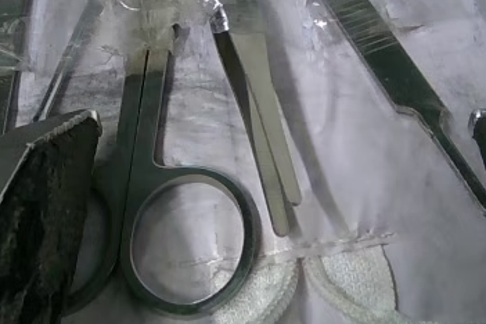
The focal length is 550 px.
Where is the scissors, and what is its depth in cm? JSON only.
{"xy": [133, 176], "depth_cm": 9.7}
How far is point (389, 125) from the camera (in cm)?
10.1
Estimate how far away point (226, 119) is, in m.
0.105
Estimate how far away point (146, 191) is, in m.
0.095
